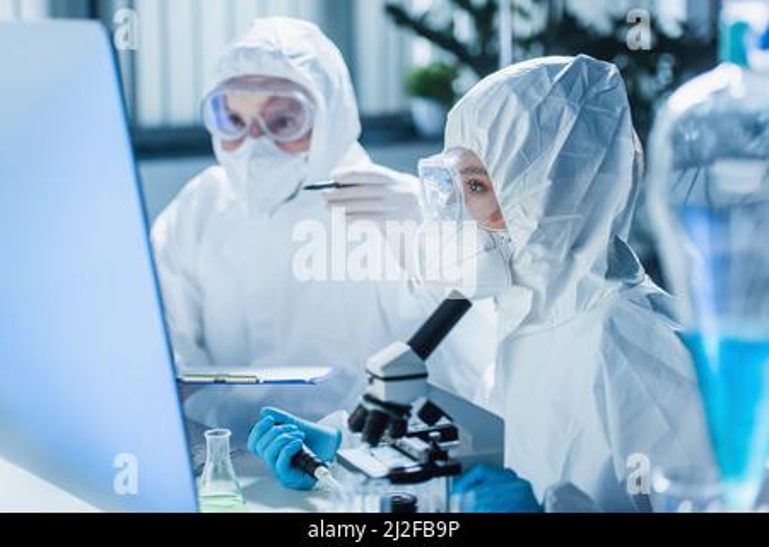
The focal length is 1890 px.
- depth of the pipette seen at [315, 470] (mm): 2587
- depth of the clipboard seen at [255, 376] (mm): 2830
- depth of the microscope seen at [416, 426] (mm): 2528
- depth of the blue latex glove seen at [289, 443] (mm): 2639
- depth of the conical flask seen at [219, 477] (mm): 2629
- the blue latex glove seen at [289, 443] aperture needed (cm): 9
